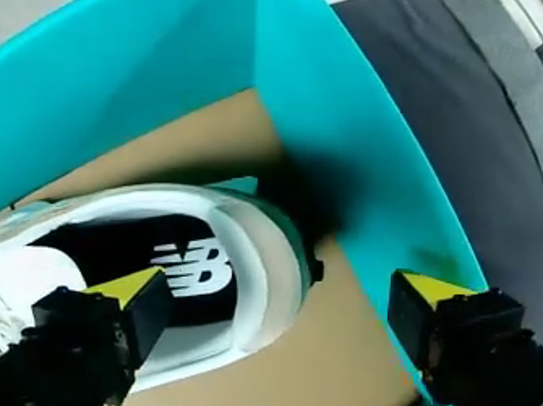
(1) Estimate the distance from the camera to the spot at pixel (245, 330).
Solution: 10.6 cm
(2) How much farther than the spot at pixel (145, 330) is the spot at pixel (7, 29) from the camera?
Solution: 86.4 cm
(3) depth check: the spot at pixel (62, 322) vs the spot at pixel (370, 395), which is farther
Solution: the spot at pixel (370, 395)
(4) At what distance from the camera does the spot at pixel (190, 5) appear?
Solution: 12.0 cm
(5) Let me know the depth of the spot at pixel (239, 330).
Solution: 10.7 cm
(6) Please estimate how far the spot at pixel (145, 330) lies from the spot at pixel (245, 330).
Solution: 3.2 cm
